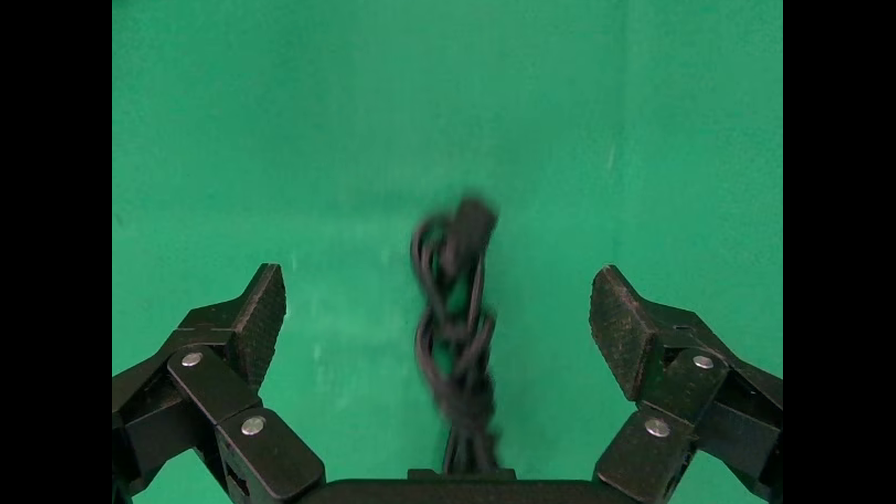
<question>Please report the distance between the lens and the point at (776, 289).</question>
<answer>12 inches</answer>
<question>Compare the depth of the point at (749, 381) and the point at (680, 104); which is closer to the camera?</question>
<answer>The point at (749, 381)</answer>
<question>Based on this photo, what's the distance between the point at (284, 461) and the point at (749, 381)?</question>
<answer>4 inches</answer>
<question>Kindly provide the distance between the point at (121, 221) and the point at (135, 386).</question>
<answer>9 inches</answer>
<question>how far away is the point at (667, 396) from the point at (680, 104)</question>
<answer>9 inches</answer>
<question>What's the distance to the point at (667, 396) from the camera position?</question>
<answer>4 inches</answer>
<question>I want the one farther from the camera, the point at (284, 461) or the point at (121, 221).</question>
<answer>The point at (121, 221)</answer>
